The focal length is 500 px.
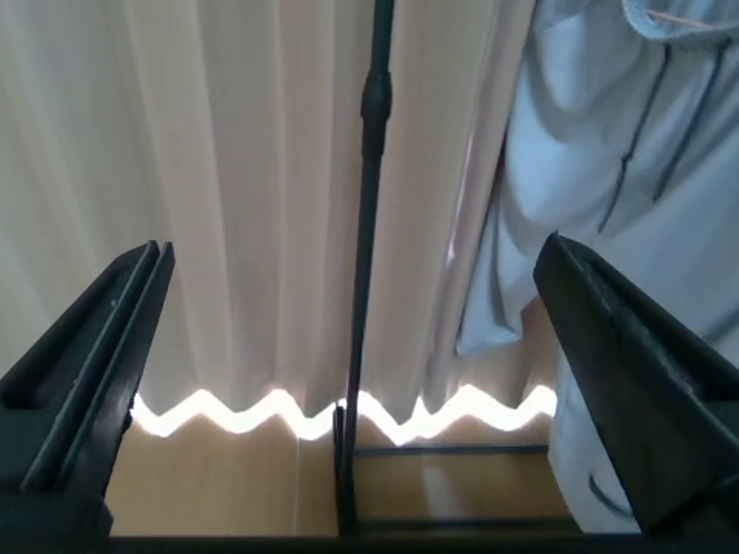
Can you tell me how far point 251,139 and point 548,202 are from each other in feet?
1.46

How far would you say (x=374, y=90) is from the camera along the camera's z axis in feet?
1.80

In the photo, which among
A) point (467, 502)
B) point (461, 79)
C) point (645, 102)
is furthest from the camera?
point (467, 502)

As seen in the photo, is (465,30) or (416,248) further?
(416,248)

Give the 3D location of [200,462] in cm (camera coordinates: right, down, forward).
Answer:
(-37.9, 41.6, 109.3)

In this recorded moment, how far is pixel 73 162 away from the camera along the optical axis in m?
0.73

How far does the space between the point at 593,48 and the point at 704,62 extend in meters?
0.13

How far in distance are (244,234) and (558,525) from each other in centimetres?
84.6

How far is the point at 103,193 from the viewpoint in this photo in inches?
30.75

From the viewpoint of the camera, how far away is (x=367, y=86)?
21.77 inches

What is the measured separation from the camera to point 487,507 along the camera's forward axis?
1071 millimetres

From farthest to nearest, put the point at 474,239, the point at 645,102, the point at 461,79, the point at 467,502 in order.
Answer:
the point at 467,502 → the point at 474,239 → the point at 461,79 → the point at 645,102

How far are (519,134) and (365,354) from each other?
0.58 meters

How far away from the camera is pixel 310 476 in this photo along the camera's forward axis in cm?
109.1

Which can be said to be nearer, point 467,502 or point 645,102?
point 645,102

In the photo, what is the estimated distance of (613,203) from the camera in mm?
674

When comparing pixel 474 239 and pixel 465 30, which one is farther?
pixel 474 239

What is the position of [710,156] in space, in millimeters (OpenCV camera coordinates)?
(338, -121, 538)

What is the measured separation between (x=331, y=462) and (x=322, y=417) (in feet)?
0.35

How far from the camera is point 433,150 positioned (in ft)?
2.60

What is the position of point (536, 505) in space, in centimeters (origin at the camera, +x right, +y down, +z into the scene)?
(34.2, 47.4, 108.0)

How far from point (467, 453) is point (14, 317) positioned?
101.3 cm

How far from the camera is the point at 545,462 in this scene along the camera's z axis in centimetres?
115.0
